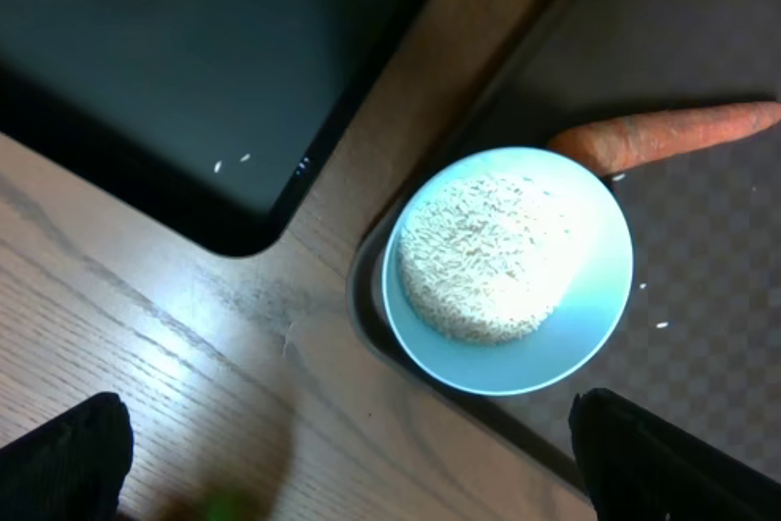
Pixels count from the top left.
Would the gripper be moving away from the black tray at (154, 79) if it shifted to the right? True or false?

true

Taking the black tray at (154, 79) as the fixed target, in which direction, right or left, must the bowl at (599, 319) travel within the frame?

left

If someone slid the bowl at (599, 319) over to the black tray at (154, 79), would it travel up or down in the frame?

up

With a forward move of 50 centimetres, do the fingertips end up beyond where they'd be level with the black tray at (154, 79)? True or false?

true

